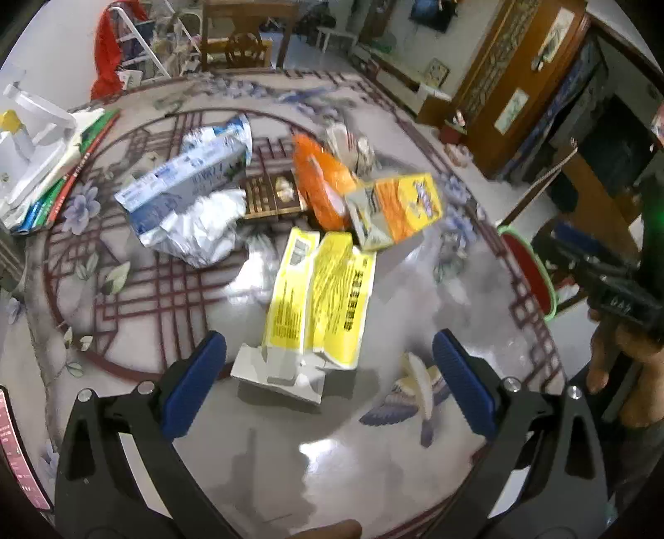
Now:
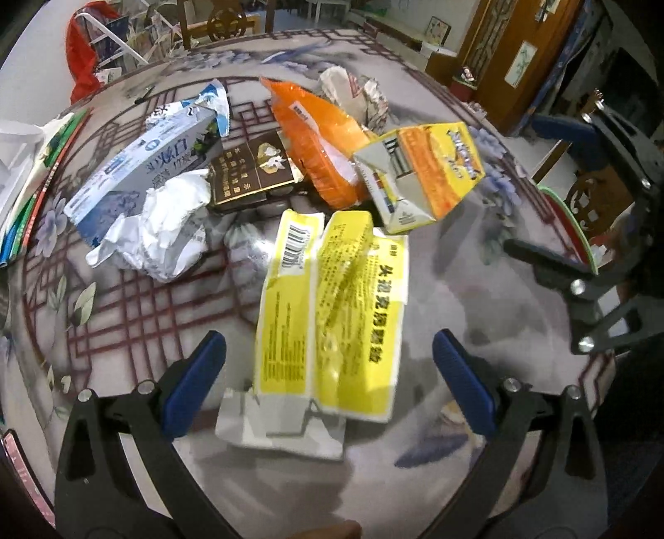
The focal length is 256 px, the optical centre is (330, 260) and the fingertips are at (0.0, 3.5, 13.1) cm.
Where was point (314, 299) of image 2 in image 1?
[310, 287]
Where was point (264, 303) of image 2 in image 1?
[276, 286]
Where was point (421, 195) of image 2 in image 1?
[385, 226]
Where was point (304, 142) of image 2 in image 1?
[312, 184]
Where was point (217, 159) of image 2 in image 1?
[244, 183]
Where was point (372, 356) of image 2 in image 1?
[345, 326]
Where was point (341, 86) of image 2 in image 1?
[341, 141]
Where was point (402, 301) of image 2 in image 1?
[368, 294]
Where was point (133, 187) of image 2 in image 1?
[178, 192]
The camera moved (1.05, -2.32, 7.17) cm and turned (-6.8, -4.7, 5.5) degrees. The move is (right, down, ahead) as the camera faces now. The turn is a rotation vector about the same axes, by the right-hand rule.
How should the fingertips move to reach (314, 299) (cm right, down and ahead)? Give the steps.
In image 1: (310, 287)
Lens distortion: small
Without the rotation = (310, 287) rotated by (6.8, 4.7, -5.5) degrees = (332, 257)
Shift in y = 257 - 299 = -42 px
Pixels from centre = 257 - 260 = -3 px
Depth = (focal length × move down - pixels from centre × move ahead) / shift = (256 × (-2.32) - (-3) × 7.17) / (-42) = (-593.92 - (-21.51)) / (-42) = -572.41 / (-42) = 13.6 cm
Right of the camera = (x - centre x) × depth / focal length = (314 - 330) × 13.6 / 256 = -0.8 cm
Down from the camera = (y - centre y) × depth / focal length = (299 - 260) × 13.6 / 256 = 2.1 cm
Offset = (right, down, depth) - fingertips = (-0.8, 2.1, 13.6) - (0.0, 3.5, 13.1) = (-0.8, -1.4, 0.5) cm
If I closed now, would that point be between the fingertips? maybe
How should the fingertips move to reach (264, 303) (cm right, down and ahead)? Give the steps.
In image 1: (276, 286)
Lens distortion: small
Without the rotation = (276, 286) rotated by (6.8, 4.7, -5.5) degrees = (299, 259)
Shift in y = 259 - 303 = -44 px
Pixels from centre = 259 - 260 = -1 px
Depth = (focal length × move down - pixels from centre × move ahead) / shift = (256 × (-2.32) - (-1) × 7.17) / (-44) = (-593.92 - (-7.17)) / (-44) = -586.75 / (-44) = 13.3 cm
Right of the camera = (x - centre x) × depth / focal length = (264 - 330) × 13.3 / 256 = -3.4 cm
Down from the camera = (y - centre y) × depth / focal length = (303 - 260) × 13.3 / 256 = 2.2 cm
Offset = (right, down, depth) - fingertips = (-3.4, 2.2, 13.3) - (0.0, 3.5, 13.1) = (-3.4, -1.3, 0.2) cm
If I closed now, would that point be between the fingertips? maybe
